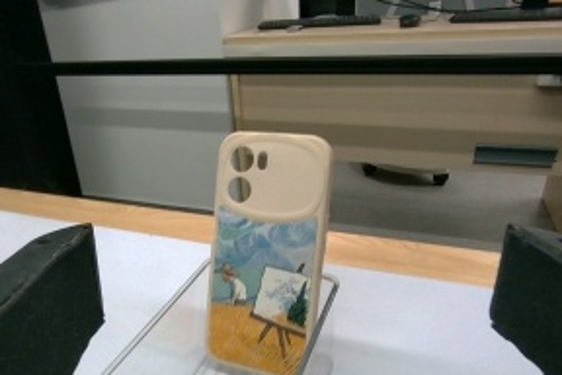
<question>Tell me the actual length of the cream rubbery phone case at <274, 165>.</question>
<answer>0.165 m</answer>
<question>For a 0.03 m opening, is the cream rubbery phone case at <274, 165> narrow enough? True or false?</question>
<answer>false</answer>
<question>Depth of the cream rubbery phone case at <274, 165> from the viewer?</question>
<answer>0.283 m</answer>
